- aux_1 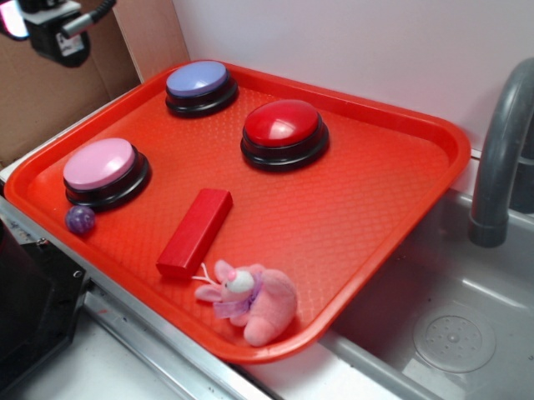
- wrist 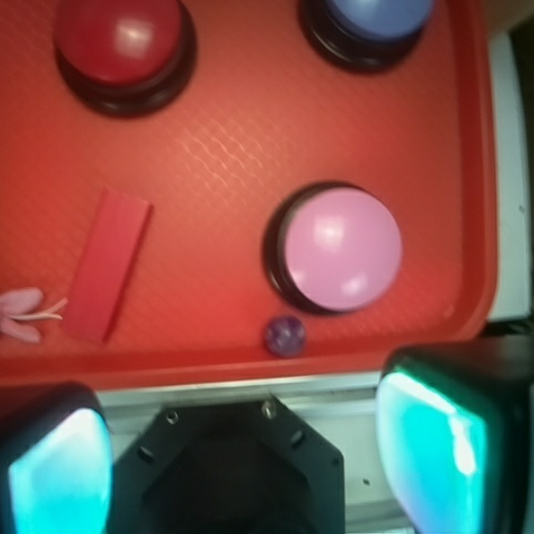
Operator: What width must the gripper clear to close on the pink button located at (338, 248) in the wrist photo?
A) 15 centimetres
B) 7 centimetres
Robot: B
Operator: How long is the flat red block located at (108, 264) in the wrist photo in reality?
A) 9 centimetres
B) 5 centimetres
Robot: A
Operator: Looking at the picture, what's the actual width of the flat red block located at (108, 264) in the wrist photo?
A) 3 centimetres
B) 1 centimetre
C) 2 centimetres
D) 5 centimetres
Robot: A
